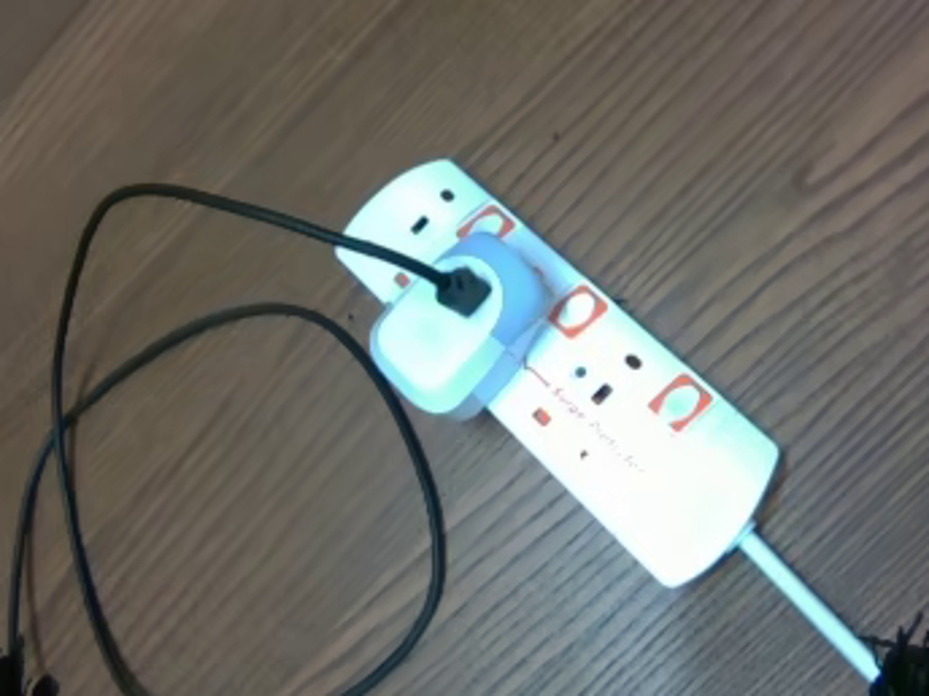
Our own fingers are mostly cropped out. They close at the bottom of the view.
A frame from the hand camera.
Range to the plug near (452,333)? Use inches. Return JSON.
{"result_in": 12.9}
